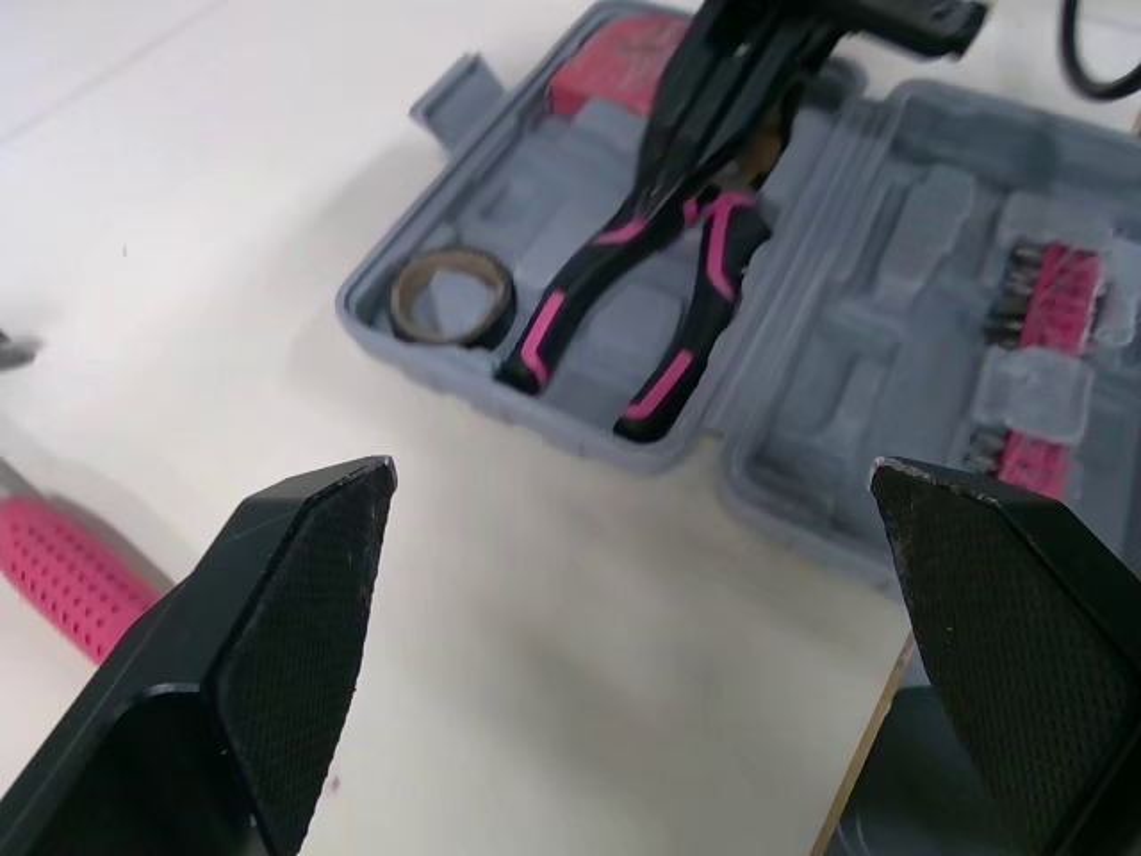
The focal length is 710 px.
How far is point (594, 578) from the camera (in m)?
0.194
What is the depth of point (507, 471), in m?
0.211
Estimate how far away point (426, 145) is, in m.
0.284
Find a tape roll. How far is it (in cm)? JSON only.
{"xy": [482, 266], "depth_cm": 23.5}
